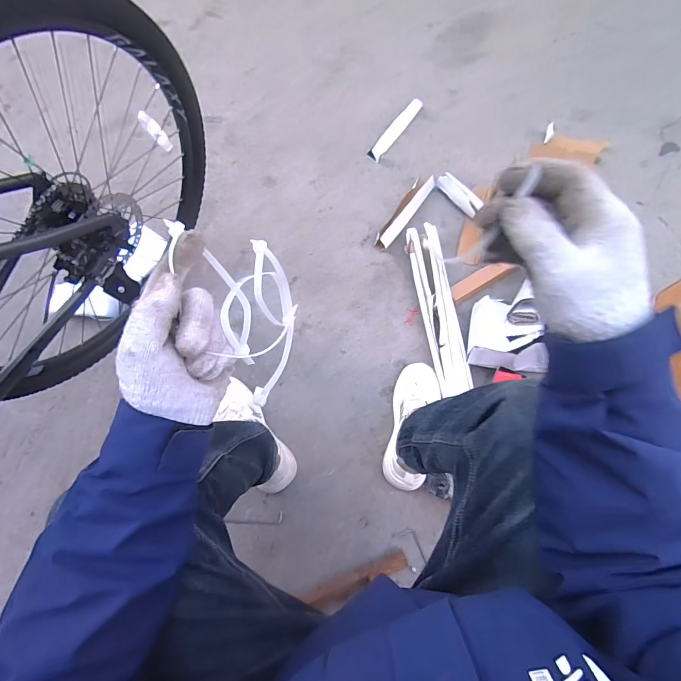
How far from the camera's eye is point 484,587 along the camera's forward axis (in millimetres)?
391

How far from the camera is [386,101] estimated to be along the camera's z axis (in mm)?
1179

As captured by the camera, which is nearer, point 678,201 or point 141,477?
point 141,477

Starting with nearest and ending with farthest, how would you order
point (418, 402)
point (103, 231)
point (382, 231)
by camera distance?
point (103, 231) < point (418, 402) < point (382, 231)

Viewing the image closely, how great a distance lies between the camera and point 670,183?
3.726 ft

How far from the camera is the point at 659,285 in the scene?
1.006m

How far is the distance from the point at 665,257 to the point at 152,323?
4.270 feet

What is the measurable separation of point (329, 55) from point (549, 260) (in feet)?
4.209

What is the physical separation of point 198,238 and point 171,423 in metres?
0.153

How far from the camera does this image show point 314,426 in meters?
0.883

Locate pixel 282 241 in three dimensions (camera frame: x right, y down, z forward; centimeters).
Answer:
(-15.7, -26.7, 103.8)

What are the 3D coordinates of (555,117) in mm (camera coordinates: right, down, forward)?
(660, -685, 1180)

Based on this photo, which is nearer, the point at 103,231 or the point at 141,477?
the point at 141,477

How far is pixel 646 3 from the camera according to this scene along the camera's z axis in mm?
1333

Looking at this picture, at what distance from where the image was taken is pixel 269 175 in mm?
1098

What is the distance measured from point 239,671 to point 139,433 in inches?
10.59

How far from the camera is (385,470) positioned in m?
0.853

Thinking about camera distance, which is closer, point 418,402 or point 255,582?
point 255,582

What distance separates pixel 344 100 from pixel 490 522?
47.89 inches

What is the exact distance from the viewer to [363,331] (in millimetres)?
960

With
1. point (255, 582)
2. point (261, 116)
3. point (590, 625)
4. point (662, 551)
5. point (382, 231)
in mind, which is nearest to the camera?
point (662, 551)

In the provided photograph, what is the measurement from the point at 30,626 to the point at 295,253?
885mm

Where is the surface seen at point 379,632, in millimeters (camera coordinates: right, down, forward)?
(27, 204, 269)
